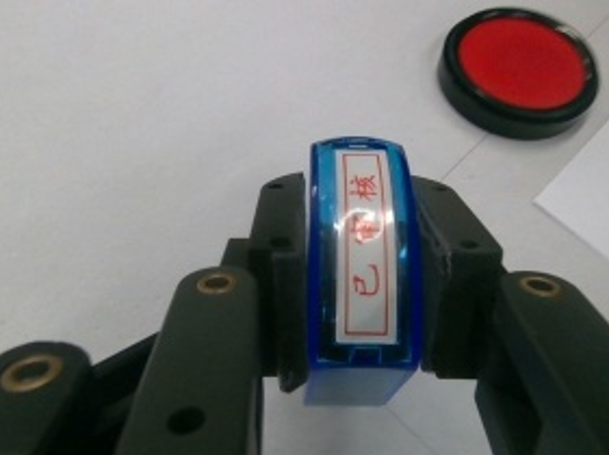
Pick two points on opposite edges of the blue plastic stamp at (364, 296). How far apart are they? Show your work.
Real size ≈ 6.3 cm
Opposite edges: (363, 404), (367, 140)
Size in pixels = √((367 − 363)² + (404 − 140)²) = 264 px
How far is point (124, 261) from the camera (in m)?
0.166
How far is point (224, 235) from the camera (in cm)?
17.3
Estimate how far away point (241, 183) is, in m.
0.183
